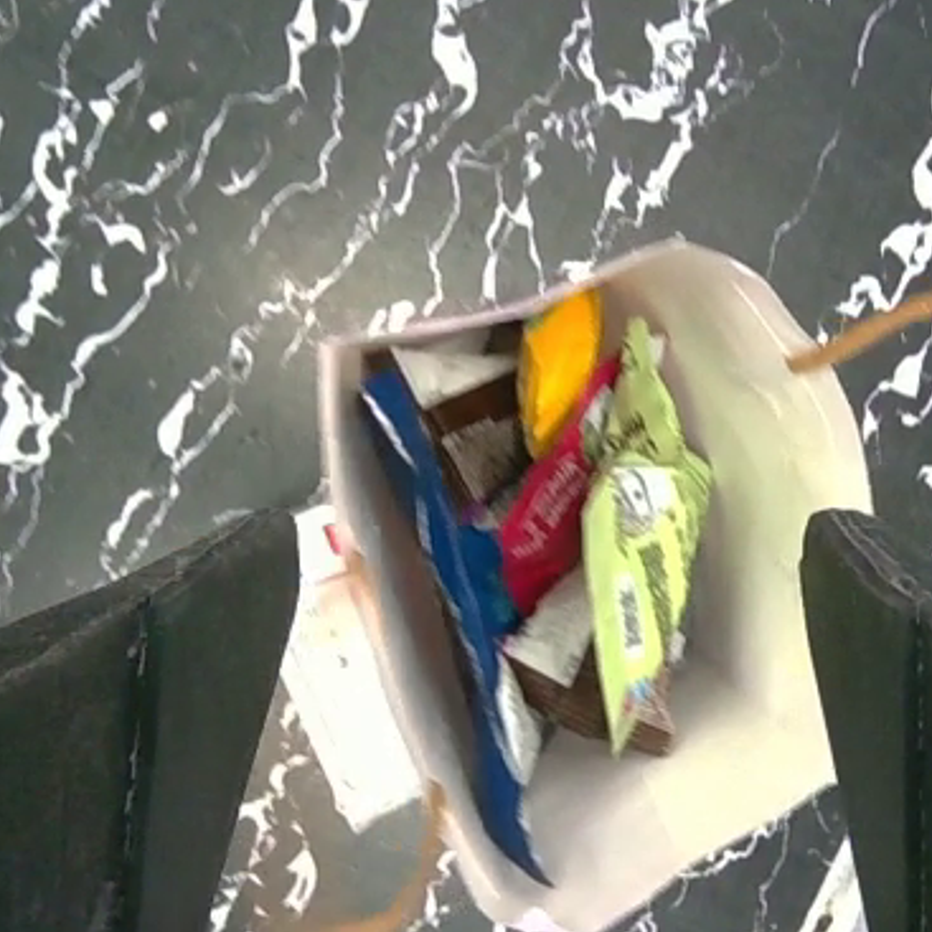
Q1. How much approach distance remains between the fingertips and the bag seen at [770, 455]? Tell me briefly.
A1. Estimated 8.7 centimetres.

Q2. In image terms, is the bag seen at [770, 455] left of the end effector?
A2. No.

